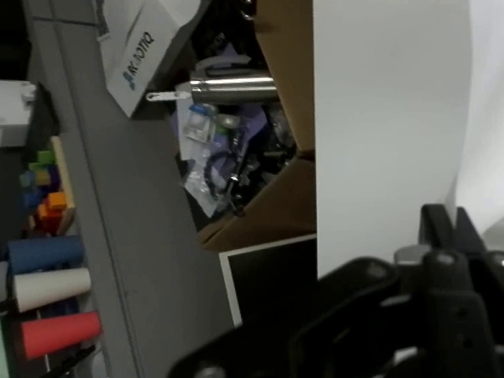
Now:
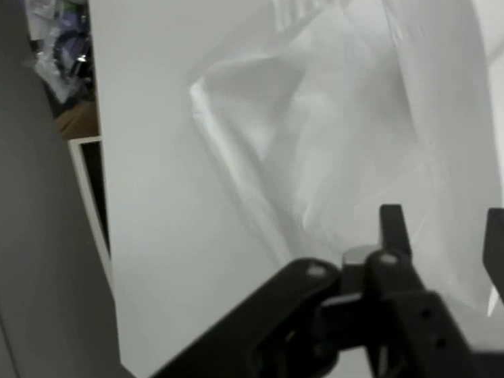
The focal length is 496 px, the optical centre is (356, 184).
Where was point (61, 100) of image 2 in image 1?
[207, 214]
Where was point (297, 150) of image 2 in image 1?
out of view
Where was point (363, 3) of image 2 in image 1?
out of view
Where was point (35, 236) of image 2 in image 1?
[182, 347]
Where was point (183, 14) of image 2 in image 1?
[450, 168]
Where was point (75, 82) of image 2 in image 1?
[224, 199]
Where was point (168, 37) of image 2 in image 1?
[427, 187]
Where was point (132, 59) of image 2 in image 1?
[375, 203]
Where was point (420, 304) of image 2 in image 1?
on the gripper
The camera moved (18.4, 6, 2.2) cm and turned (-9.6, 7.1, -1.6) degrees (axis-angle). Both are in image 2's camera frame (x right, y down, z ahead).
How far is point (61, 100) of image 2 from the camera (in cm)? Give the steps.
Match in image 1: (207, 214)
Lens distortion: small
Corrected for the turn = (207, 214) rotated by (9.6, -7.1, 1.6) degrees = (136, 125)
Disparity in x = 136 - 61 = 75 px
Pixels from centre = 136 - 356 = -220 px
Depth = (focal length · move right - pixels from centre · move ahead) / disparity = (496 · 18.4 - (-220) · 2.2) / 75 = (9126.4 - (-484)) / 75 = 9610.4 / 75 = 128.1 cm
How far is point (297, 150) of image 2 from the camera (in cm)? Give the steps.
Match in image 1: out of view, so can't triangulate
Estimated depth ≈ 36.0 cm
